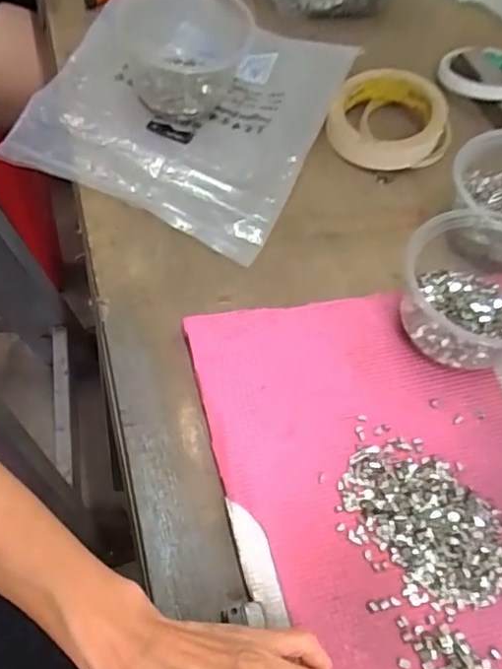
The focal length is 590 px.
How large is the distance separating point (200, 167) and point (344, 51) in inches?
6.91

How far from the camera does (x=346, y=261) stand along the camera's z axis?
0.509 m

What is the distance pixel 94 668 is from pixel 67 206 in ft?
3.725

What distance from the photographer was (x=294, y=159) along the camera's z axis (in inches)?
21.14

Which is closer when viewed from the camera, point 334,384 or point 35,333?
point 334,384

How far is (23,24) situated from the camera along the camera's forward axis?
0.762m

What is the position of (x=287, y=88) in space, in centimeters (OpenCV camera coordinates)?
(2.8, -21.5, 59.0)

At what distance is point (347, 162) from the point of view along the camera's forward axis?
1.832 feet

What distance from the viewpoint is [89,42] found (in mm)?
577

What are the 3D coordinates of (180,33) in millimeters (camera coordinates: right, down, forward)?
(-69, -266, 590)

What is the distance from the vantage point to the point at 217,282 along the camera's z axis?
18.64 inches

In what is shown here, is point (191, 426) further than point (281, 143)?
No

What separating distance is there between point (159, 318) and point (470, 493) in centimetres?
25.0

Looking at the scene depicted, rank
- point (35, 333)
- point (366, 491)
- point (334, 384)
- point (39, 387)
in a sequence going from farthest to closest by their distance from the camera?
point (39, 387) > point (35, 333) > point (334, 384) > point (366, 491)

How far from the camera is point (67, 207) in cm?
126.2

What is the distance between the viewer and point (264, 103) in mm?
580

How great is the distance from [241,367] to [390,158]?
0.817ft

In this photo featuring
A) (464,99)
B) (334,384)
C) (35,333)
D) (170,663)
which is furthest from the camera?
(35,333)

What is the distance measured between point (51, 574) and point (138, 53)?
474mm

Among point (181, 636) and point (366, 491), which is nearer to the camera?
point (181, 636)

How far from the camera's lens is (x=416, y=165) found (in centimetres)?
57.1

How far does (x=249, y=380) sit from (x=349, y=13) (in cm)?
44.1

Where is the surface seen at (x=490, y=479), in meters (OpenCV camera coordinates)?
(0.161, 0.101, 0.410)
